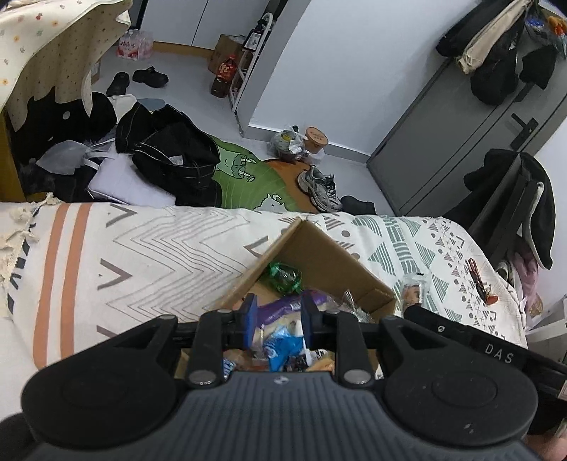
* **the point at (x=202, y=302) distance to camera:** 28.2 cm
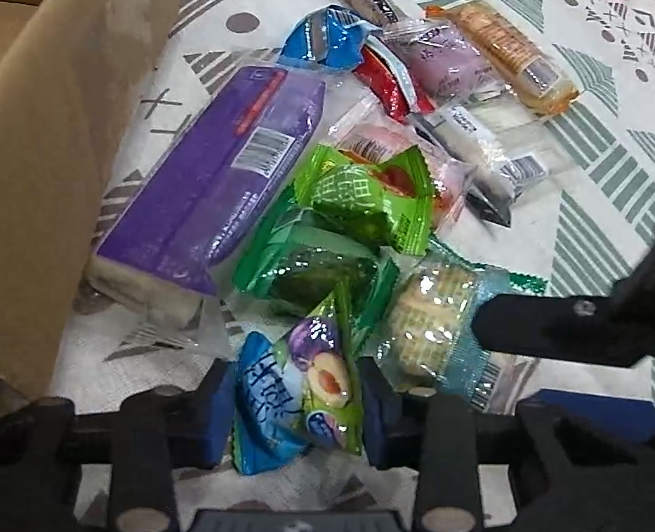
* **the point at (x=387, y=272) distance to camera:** 16.1 cm
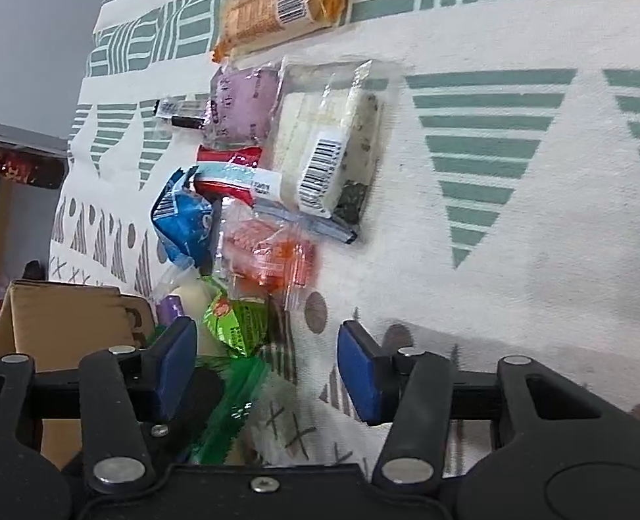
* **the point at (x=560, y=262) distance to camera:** 13.9 cm
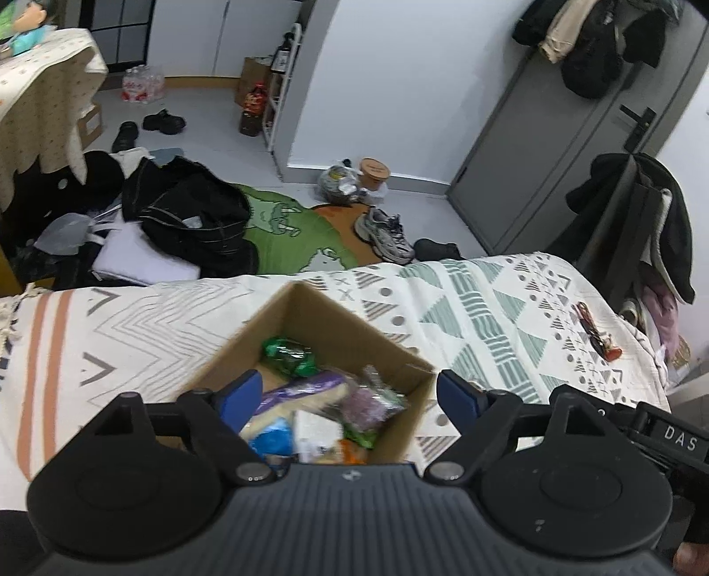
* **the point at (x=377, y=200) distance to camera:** 136.6 cm
